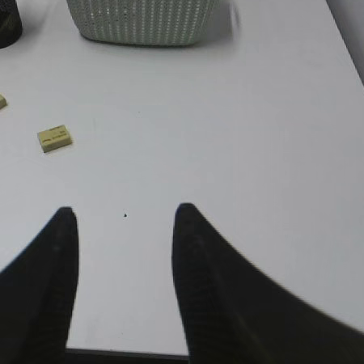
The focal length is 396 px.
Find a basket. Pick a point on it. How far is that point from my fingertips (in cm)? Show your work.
Where the fingertips would meet: at (127, 238), depth ~ 12.1 cm
Basket: at (143, 8), depth ~ 47.3 cm
Forward = object depth - fingertip depth = 47.3 - 12.1 = 35.2 cm
Right of the fingertips ~ 1.6 cm
Down from the fingertips ~ -19.9 cm
Straight-line distance = sqrt(forward**2 + right**2 + down**2) = sqrt(35.2**2 + 1.6**2 + (-19.9)**2) = 40.5 cm
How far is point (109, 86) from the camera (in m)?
0.482
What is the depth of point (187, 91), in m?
0.476
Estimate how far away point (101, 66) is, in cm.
50.4
